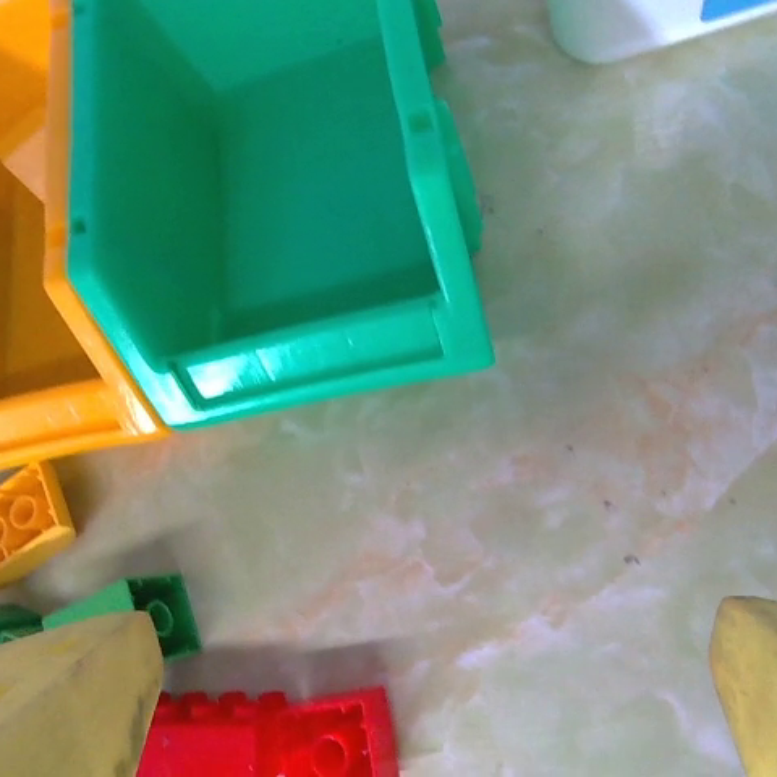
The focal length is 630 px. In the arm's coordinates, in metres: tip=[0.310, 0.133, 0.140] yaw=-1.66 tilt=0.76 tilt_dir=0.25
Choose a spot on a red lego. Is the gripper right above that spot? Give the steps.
Red lego: pixel (232, 735)
Where the gripper would land: (548, 593)
Error right in the image ≈ -0.098 m
Error up in the image ≈ -0.040 m
Image right, in the arm's axes = (cos(yaw), sin(yaw)) = (cos(-1.66), sin(-1.66)) = (-0.089, -0.996)
Image up, in the arm's axes = (-sin(yaw), cos(yaw)) = (0.996, -0.089)
Move = error right × image right + error up × image up = -0.098 × (-0.089, -0.996) + (-0.040) × (0.996, -0.089) = (-0.031, 0.101) m
Target = tip + move = (0.310, 0.133) + (-0.031, 0.101) = (0.279, 0.234) m
Distance to move = √((-0.031)² + 0.101²) = 0.106 m
Lined up (within 0.02 m)? 0.106 ≥ 0.02, so no
